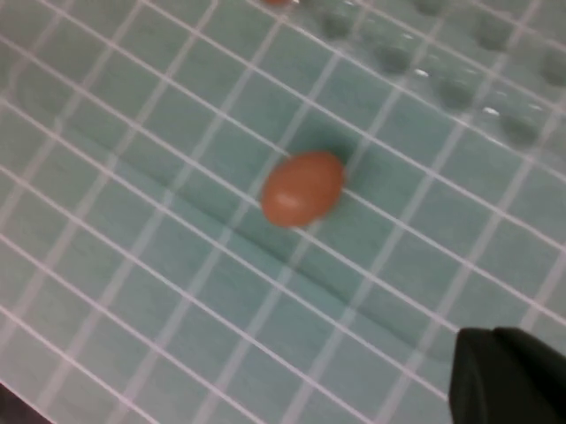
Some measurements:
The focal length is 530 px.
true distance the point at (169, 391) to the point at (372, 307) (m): 0.147
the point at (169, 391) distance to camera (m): 0.357
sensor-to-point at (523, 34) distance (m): 0.367
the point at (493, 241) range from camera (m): 0.354
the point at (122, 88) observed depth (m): 0.385
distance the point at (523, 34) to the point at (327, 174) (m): 0.172
